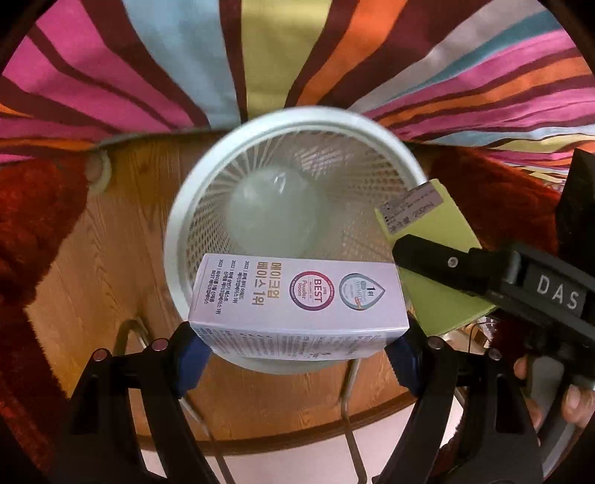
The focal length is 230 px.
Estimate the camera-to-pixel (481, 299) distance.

7.3 cm

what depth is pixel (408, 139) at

27.1 cm

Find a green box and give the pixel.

(439, 231)

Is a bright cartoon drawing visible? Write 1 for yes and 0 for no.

0

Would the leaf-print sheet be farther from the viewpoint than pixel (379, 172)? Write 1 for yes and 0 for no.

Not in this picture

